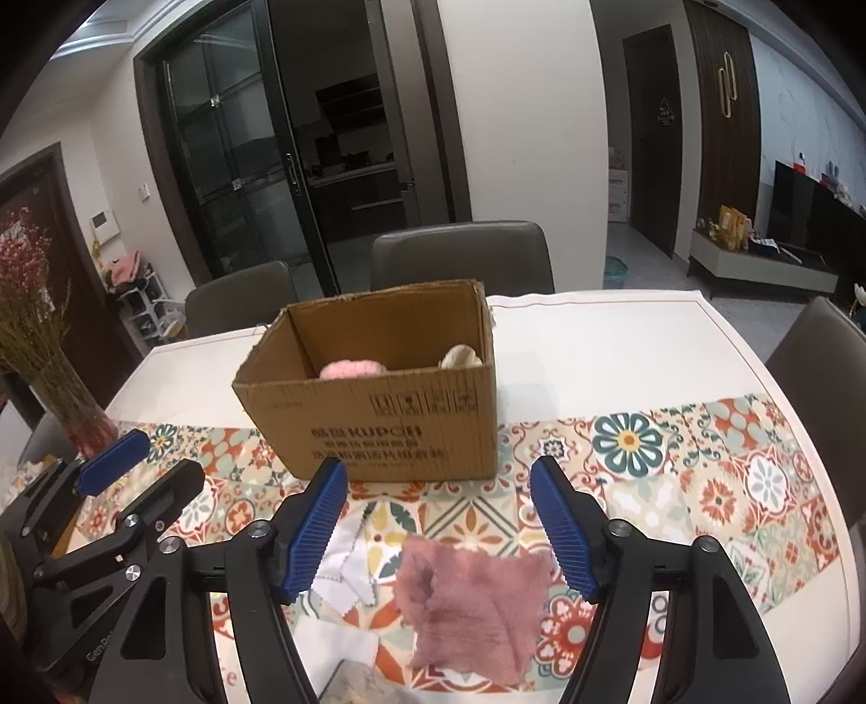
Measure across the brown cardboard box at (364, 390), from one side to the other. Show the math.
True size ≈ 20.7 cm
Edge pixels: (359, 292), (369, 483)
Size in pixels = √((369 − 359)² + (483 − 292)²) = 191 px
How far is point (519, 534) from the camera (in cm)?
27.9
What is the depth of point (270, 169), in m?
1.216
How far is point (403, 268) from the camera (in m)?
0.663
